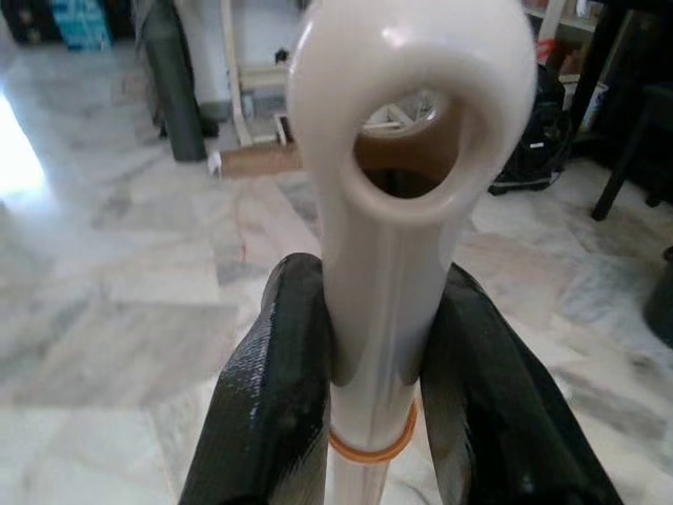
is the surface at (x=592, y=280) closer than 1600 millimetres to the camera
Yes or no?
Yes

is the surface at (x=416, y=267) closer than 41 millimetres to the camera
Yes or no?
No

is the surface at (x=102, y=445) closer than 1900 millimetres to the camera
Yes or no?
Yes

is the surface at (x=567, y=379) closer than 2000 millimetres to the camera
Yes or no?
Yes

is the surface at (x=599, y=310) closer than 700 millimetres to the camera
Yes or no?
No

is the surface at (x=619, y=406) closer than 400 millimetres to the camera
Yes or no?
No

